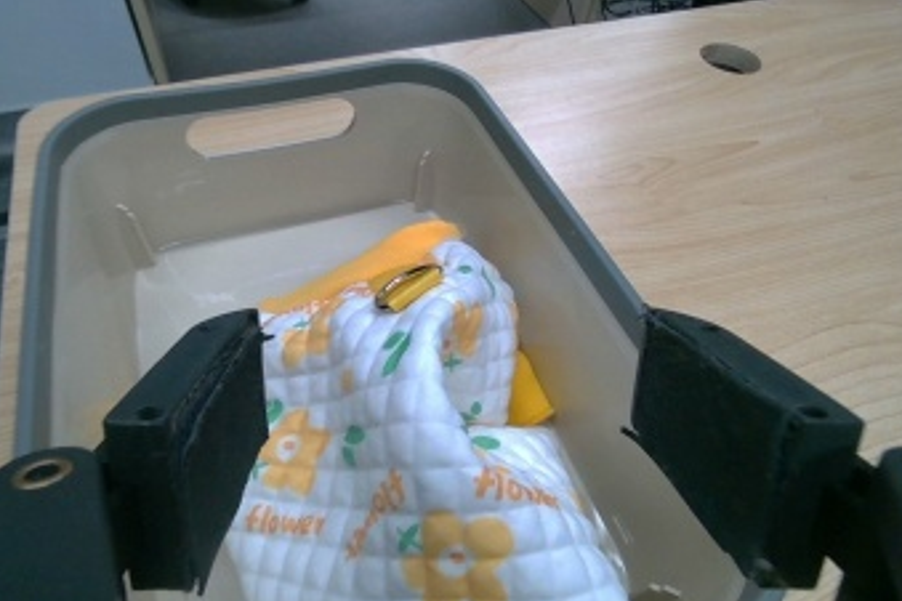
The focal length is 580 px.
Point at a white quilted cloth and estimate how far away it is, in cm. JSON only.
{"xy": [413, 527], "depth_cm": 14.5}
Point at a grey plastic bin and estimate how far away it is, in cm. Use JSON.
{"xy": [190, 224], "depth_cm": 30.9}
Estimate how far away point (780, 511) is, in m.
0.07
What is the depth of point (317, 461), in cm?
18.7
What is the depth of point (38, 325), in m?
0.18
